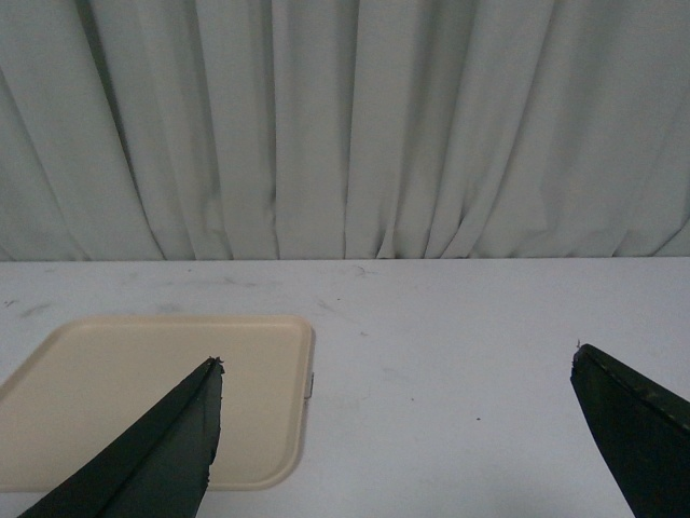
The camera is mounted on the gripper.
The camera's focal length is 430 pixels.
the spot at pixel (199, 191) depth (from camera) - 0.58 m
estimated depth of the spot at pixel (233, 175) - 0.56 m
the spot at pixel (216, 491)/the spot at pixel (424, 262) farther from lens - the spot at pixel (424, 262)
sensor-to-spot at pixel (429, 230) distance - 0.63 m
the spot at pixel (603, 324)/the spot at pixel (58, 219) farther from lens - the spot at pixel (58, 219)
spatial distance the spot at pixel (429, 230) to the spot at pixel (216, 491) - 0.43 m
